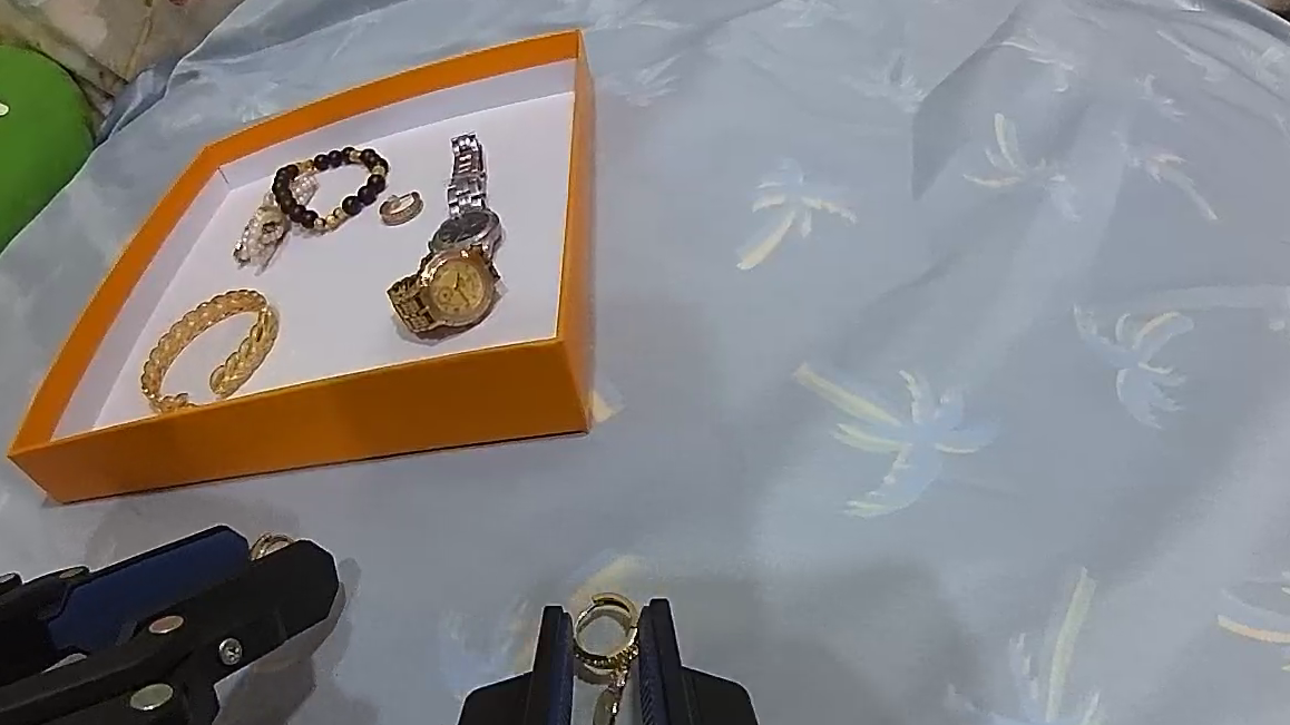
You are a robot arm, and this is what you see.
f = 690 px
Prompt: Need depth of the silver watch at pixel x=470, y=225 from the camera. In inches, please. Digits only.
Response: 8.7

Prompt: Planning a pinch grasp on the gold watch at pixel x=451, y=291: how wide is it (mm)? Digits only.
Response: 32

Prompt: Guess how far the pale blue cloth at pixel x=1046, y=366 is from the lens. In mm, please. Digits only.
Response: 152

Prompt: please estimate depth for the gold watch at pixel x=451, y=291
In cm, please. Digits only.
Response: 19.2

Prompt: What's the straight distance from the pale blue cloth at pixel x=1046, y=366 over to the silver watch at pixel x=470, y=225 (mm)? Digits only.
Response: 182

